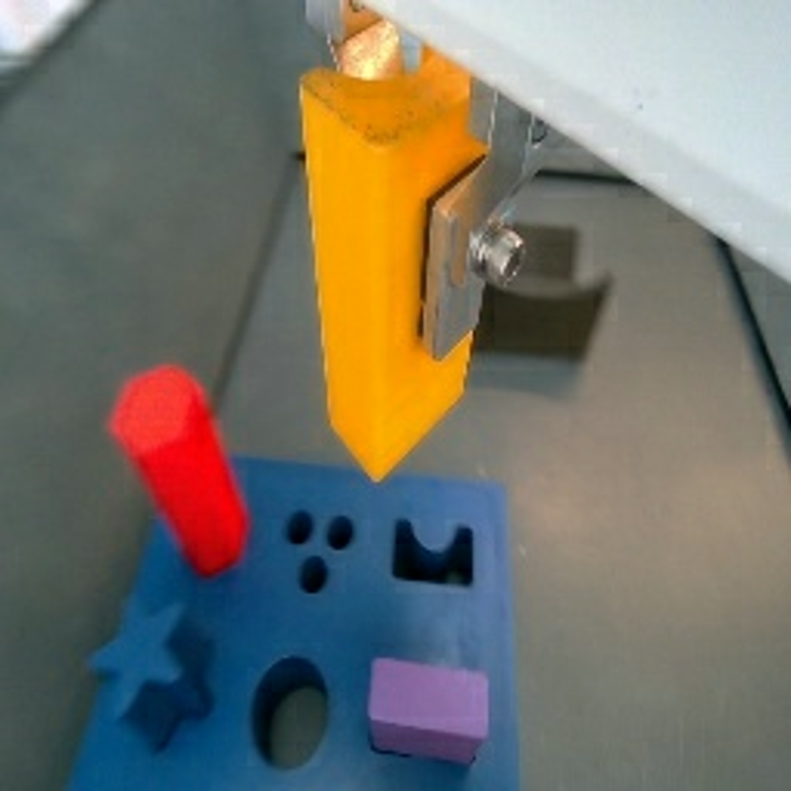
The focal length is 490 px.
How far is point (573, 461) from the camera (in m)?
0.395
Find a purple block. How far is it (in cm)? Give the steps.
Location: (412, 709)
Endpoints: (368, 702), (487, 720)
Size in pixels = sqrt((487 - 368)^2 + (720 - 702)^2) = 120 px
True size: about 5.3 cm
Depth = focal length * true size / size in pixels = 490 * 5.3 / 120 = 21.6 cm
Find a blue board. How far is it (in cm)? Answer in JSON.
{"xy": [338, 573], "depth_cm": 29.9}
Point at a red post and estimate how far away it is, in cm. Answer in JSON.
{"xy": [162, 421], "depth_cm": 22.7}
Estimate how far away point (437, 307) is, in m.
0.131
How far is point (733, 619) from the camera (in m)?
0.333
